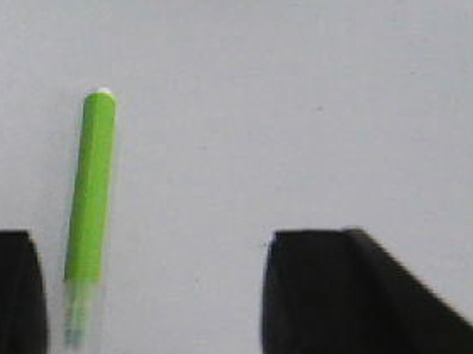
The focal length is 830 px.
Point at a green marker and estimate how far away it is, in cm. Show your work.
Location: (99, 107)
Opposite edges: (77, 348), (99, 90)
Apparent span = √((99 − 77)² + (348 − 90)²) = 259 px
Physical span ≈ 12.1 cm
Depth = focal length × physical span ÷ apparent span = 830 × 12.1 ÷ 259 = 38.8 cm
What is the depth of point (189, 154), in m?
0.41
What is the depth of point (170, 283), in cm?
36.9
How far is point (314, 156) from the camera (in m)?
0.41
